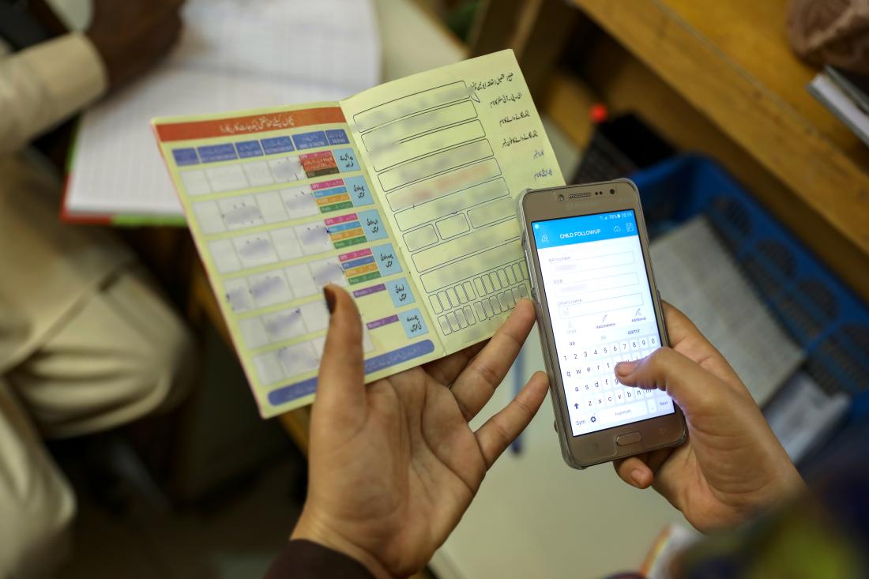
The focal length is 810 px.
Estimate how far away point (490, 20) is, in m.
0.691
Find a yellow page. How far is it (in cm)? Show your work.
Pixel: (293, 243)
Opposite edges: (223, 115), (368, 379)
Apparent span = √((368 − 223)² + (379 − 115)²) = 301 px
Actual span ≈ 15.6 cm
Depth = focal length × actual span / apparent span = 810 × 15.6 / 301 = 42.0 cm
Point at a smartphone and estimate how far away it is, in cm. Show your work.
Pixel: (596, 317)
Opposite edges: (575, 187), (619, 456)
Apparent span = √((619 − 575)² + (456 − 187)²) = 273 px
Actual span ≈ 15.8 cm
Depth = focal length × actual span / apparent span = 810 × 15.8 / 273 = 46.9 cm
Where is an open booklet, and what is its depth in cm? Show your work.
Pixel: (364, 217)
Opposite edges: (208, 273), (552, 152)
Apparent span = √((552 − 208)² + (273 − 152)²) = 365 px
Actual span ≈ 19.9 cm
Depth = focal length × actual span / apparent span = 810 × 19.9 / 365 = 44.2 cm
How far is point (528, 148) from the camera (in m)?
0.476
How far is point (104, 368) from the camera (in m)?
0.615
